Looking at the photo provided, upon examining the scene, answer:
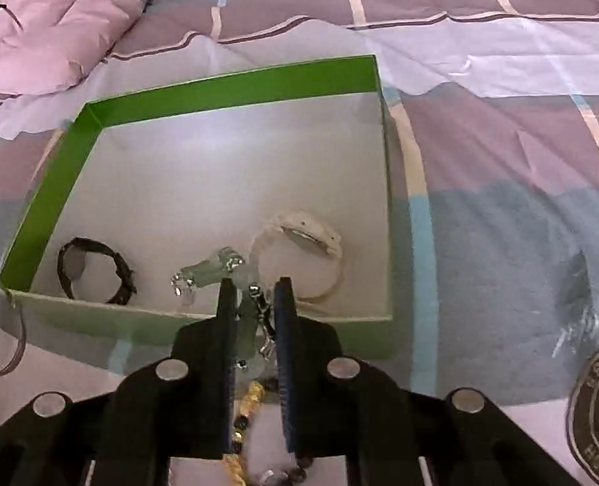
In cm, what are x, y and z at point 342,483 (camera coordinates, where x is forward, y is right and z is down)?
(20.6, 2.8, 14.0)

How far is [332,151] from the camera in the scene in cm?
33.6

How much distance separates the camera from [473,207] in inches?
10.95

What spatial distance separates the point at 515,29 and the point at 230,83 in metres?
0.34

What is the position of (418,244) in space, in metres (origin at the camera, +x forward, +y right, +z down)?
(0.275, 0.083, 0.003)

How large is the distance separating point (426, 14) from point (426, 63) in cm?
11.0

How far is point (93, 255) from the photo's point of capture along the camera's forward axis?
32.9 centimetres

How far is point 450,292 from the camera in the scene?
0.829 feet

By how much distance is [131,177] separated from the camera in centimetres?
37.0

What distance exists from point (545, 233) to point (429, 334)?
106mm

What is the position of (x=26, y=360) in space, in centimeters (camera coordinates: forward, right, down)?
(28.3, -23.0, 11.1)

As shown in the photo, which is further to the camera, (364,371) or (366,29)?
(366,29)

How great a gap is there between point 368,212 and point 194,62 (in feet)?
1.06

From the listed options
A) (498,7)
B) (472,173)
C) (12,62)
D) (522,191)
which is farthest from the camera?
(12,62)

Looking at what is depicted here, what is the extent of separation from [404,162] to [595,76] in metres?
0.25

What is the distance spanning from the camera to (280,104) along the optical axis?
32.9cm

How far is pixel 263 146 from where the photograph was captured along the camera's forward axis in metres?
0.35

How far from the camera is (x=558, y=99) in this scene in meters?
0.31

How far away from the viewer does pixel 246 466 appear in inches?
8.66

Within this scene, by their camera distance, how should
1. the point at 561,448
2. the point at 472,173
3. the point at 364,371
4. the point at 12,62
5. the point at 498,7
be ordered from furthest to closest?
the point at 12,62, the point at 498,7, the point at 472,173, the point at 561,448, the point at 364,371

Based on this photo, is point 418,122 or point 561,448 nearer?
point 561,448

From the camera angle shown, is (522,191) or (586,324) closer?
(586,324)

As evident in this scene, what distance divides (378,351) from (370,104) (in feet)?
0.66
